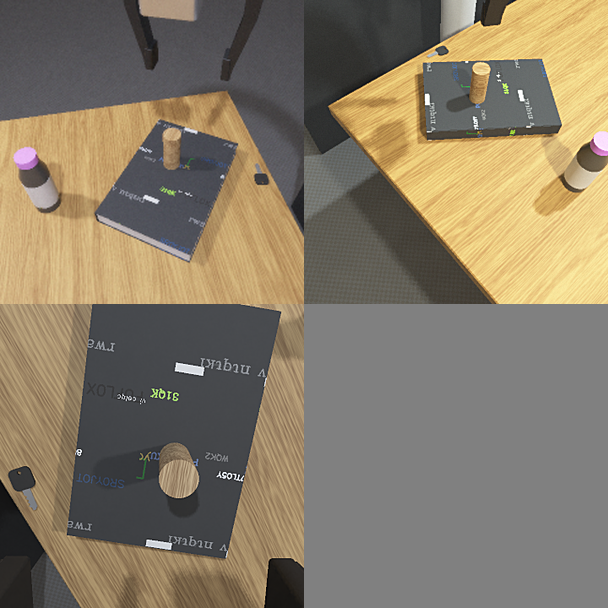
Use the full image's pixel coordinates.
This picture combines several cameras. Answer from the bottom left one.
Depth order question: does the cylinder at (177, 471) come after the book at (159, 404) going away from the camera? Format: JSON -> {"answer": false}
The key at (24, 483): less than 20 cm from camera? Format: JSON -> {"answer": false}
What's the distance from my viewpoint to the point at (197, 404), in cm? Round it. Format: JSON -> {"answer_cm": 29}
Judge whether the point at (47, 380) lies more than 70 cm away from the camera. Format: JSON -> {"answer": false}
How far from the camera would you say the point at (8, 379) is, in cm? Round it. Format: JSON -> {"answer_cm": 31}
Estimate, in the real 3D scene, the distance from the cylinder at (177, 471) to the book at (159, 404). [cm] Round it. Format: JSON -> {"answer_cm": 8}
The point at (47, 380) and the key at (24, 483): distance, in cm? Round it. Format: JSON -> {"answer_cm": 10}
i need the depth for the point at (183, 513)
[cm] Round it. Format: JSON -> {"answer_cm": 31}
